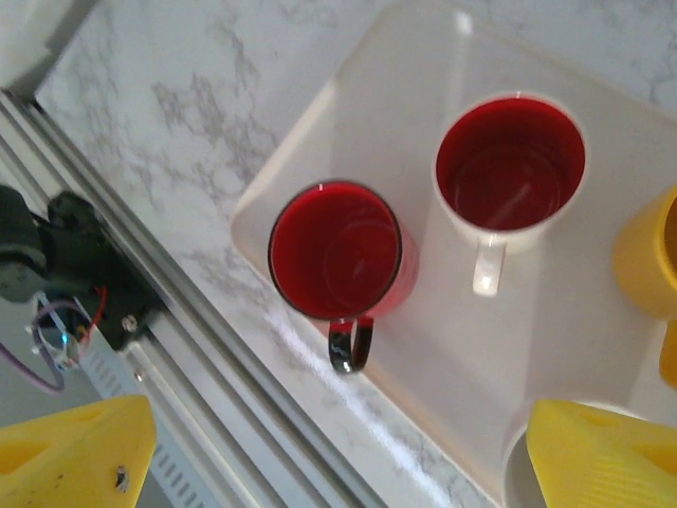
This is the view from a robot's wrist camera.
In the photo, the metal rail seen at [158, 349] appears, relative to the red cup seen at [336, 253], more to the left.
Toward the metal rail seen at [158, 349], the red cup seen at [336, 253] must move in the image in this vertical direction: down.
